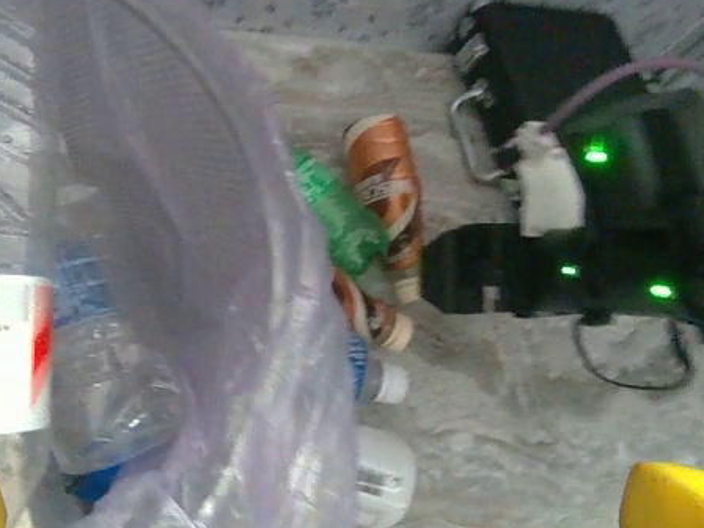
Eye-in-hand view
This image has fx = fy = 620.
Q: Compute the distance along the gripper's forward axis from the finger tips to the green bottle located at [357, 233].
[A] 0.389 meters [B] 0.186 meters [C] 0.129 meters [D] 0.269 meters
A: [A] 0.389 meters
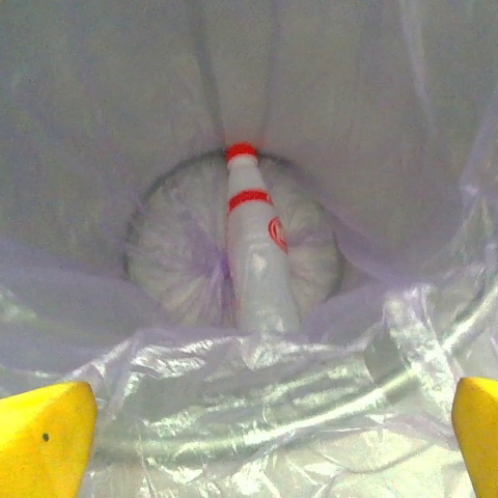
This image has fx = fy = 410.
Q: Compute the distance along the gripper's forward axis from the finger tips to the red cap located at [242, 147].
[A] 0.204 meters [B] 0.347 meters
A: [B] 0.347 meters
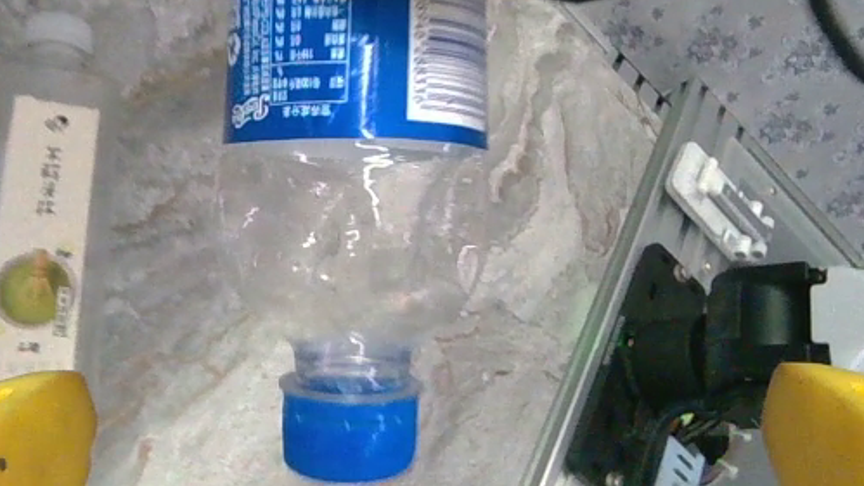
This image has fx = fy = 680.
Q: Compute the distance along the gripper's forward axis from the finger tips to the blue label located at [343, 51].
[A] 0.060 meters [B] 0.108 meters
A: [A] 0.060 meters
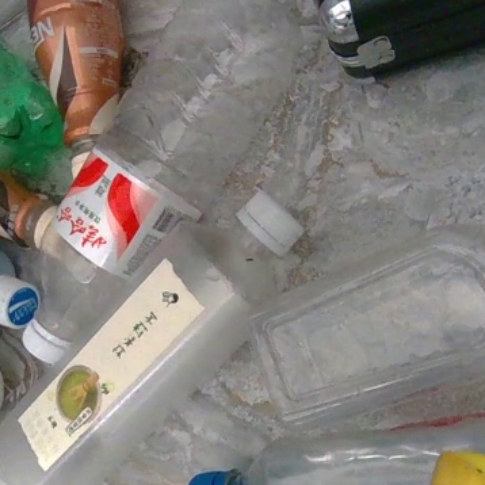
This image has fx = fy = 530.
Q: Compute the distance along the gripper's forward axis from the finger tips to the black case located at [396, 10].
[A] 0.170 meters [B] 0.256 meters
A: [A] 0.170 meters
